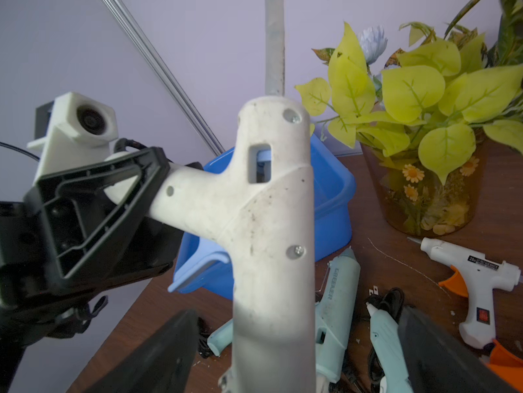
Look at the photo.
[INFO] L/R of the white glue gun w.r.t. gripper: right
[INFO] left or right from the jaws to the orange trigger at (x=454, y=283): right
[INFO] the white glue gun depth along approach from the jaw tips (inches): 5.5
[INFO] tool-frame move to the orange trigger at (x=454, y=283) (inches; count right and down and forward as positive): [8.0, 5.1, 5.7]
